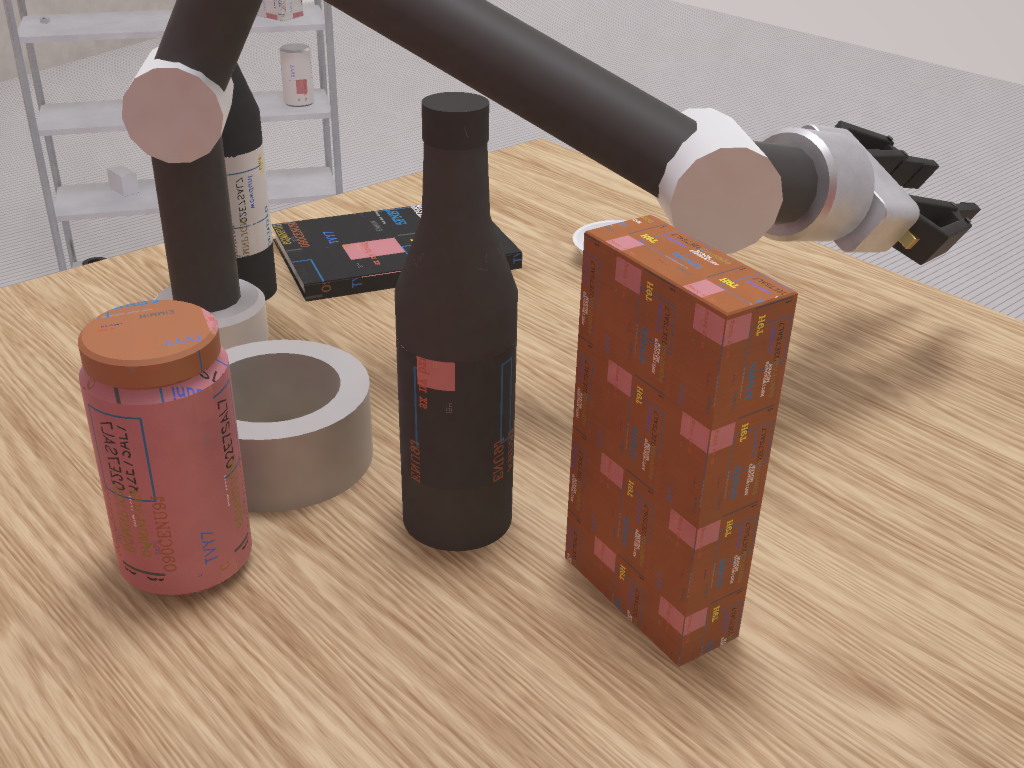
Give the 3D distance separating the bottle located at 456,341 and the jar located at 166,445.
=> 13.9 cm
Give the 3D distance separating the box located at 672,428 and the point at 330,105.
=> 204.7 cm
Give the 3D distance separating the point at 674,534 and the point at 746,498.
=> 3.5 cm
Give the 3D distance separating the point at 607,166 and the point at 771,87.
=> 429.5 cm
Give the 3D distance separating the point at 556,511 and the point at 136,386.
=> 24.0 cm
